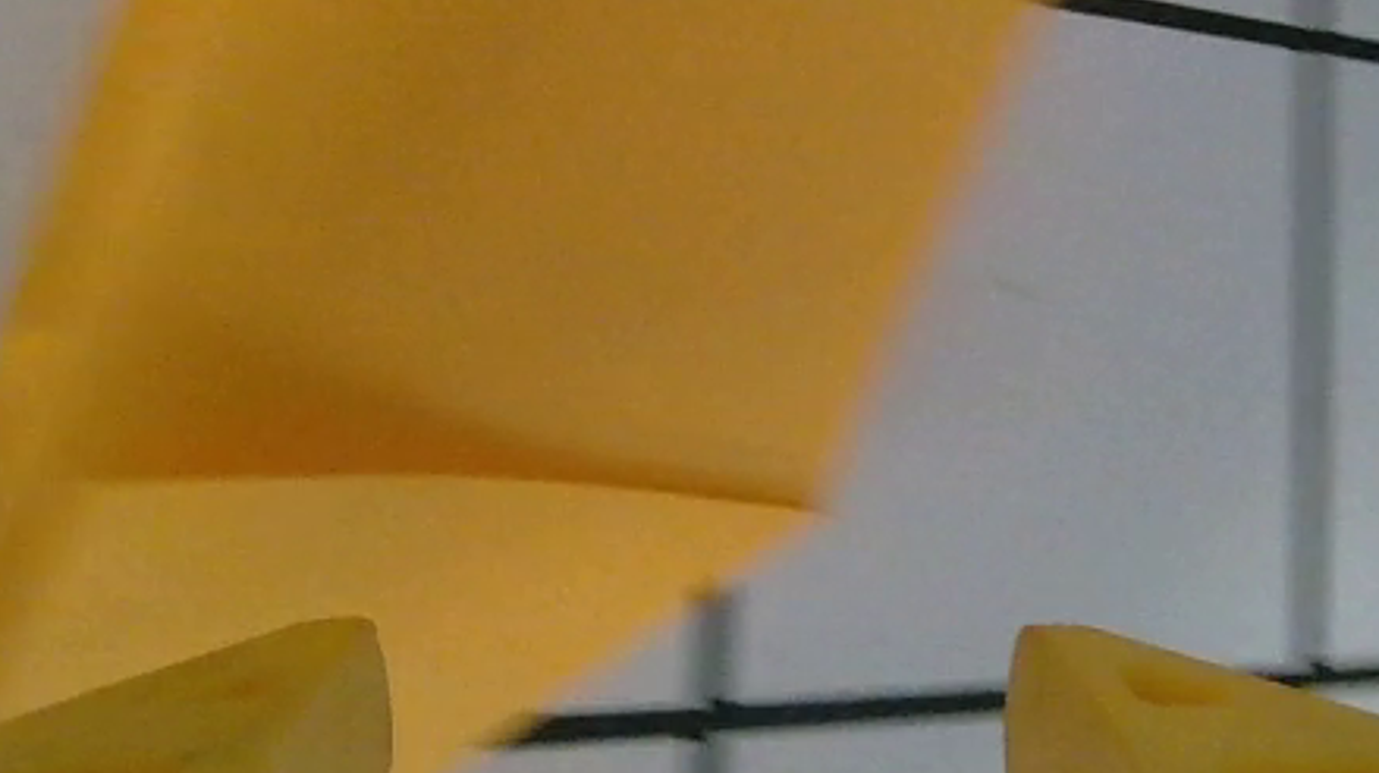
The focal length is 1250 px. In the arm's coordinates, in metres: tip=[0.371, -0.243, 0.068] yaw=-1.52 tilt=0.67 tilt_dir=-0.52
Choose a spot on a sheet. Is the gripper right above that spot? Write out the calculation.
Sheet: at (592, 98)
Where the gripper would land: (499, 559)
Error right in the picture: about 0.011 m
Error up in the picture: about 0.057 m
Picture right, in the arm's axes = (cos(yaw), sin(yaw)) = (cos(-1.52), sin(-1.52)) = (0.051, -0.999)
Picture up, in the arm's axes = (-sin(yaw), cos(yaw)) = (0.999, 0.051)
Move = error right * picture right + error up * picture up = 0.011 * (0.051, -0.999) + 0.057 * (0.999, 0.051) = (0.058, -0.008) m
Target = tip + move = (0.371, -0.243) + (0.058, -0.008) = (0.429, -0.251) m
Length of the move = sqrt(0.058^2 + (-0.008)^2) = 0.059 m
Lined up (within 0.02 m)? 0.059 >= 0.02, so no
